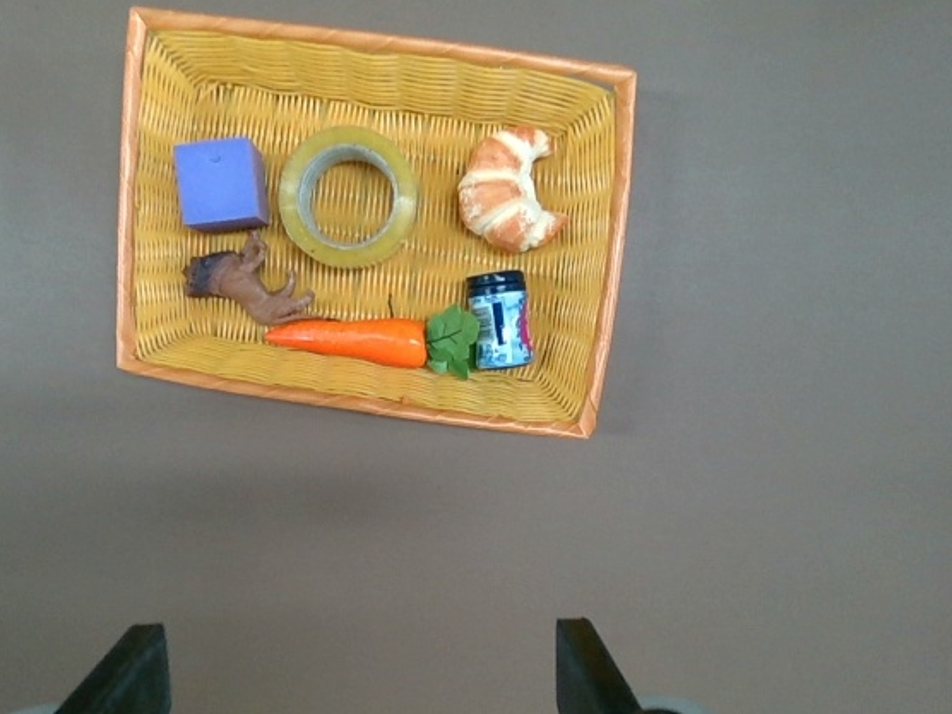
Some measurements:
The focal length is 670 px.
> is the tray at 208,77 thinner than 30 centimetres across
no
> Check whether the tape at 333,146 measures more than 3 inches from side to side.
yes
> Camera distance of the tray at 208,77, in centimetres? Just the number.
56.1
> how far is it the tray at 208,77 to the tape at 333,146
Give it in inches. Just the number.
5.3
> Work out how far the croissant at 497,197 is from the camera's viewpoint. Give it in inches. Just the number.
20.9
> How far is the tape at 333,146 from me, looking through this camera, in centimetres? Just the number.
53.1
